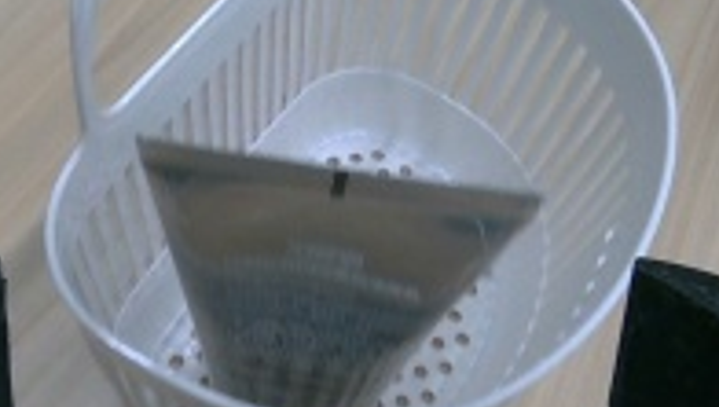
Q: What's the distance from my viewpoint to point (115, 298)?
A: 0.212 m
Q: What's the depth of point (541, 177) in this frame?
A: 0.261 m
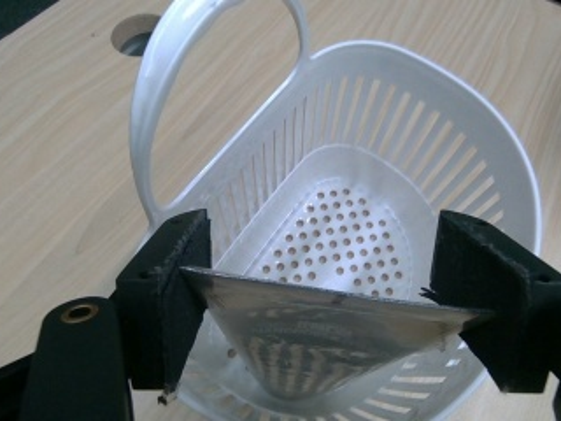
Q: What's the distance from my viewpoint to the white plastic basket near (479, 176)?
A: 0.166 m
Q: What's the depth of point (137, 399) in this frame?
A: 0.194 m
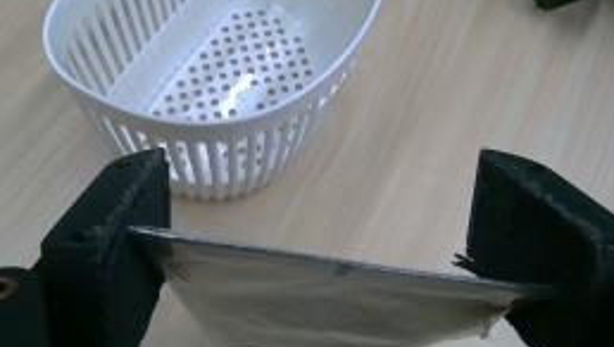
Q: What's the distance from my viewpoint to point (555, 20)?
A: 0.356 m
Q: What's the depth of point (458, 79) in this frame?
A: 0.328 m
